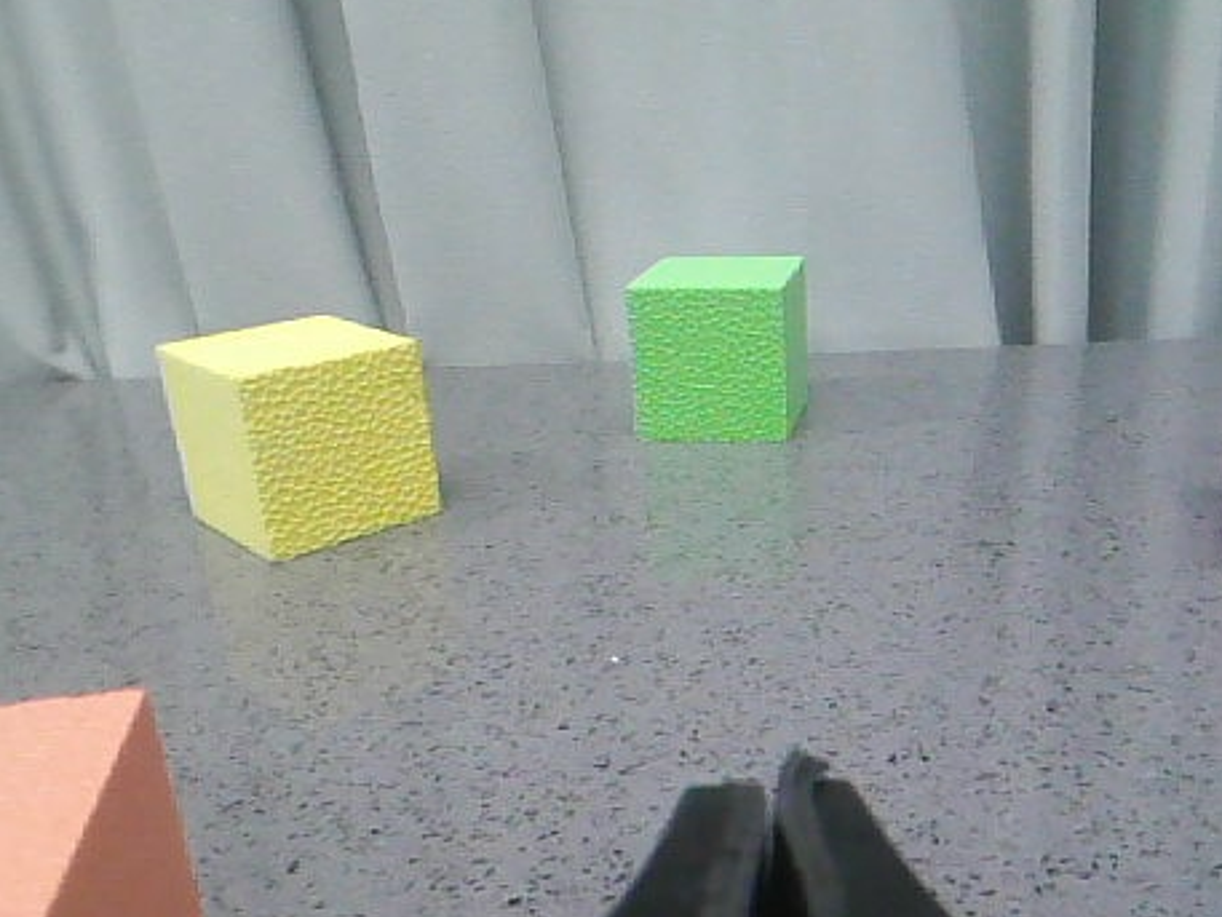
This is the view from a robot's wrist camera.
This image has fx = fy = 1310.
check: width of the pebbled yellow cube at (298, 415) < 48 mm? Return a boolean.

false

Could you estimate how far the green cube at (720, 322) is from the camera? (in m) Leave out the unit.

0.49

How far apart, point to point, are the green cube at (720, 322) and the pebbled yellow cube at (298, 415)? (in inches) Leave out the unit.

6

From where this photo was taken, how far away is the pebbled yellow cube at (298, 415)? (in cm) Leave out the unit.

40

